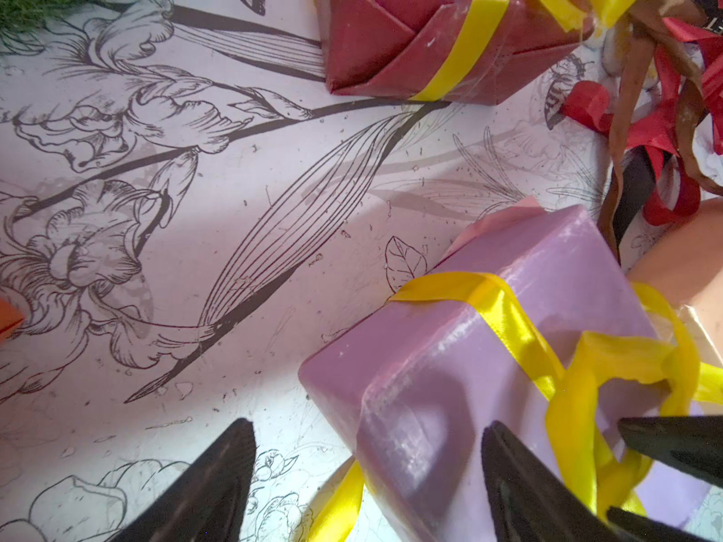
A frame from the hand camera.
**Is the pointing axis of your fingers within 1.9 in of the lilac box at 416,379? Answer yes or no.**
Yes.

